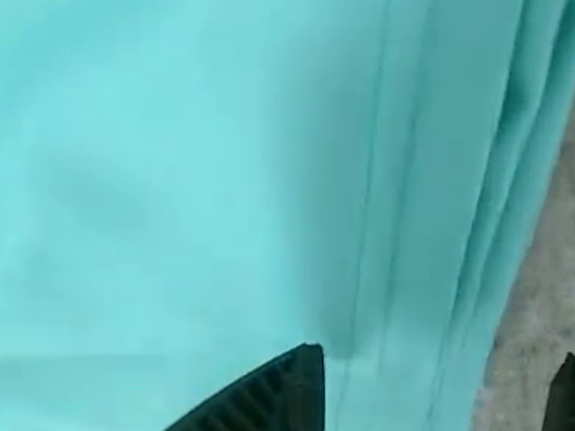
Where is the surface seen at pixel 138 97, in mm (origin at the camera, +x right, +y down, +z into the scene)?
(-30, -24, 143)

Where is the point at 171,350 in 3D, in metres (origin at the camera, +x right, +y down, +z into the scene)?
(-0.028, 0.033, 0.165)

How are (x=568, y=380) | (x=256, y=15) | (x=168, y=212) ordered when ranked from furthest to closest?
(x=168, y=212)
(x=256, y=15)
(x=568, y=380)

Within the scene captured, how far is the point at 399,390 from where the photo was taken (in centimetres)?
15.6

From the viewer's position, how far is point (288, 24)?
0.130 meters

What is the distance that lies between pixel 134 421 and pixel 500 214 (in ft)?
0.347

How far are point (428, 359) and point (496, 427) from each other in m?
0.032

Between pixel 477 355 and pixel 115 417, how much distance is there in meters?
0.093

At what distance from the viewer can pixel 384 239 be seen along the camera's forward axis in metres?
0.143

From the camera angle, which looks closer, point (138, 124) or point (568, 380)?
point (568, 380)

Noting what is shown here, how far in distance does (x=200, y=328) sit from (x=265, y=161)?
0.046 m

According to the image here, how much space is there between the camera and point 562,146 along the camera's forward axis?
5.28 inches

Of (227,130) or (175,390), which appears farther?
(175,390)

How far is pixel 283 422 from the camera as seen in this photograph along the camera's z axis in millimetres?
111

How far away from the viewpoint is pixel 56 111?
0.147m

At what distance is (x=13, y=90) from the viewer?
0.480 feet

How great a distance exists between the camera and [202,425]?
4.08 inches

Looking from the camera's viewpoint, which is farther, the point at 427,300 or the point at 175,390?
the point at 175,390

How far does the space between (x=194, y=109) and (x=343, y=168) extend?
0.033 meters

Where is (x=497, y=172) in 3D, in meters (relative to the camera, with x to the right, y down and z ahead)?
(0.043, -0.009, 0.131)

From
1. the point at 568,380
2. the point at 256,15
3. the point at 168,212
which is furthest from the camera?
the point at 168,212

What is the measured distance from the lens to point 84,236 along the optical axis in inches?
6.14

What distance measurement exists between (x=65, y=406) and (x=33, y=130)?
0.233 feet
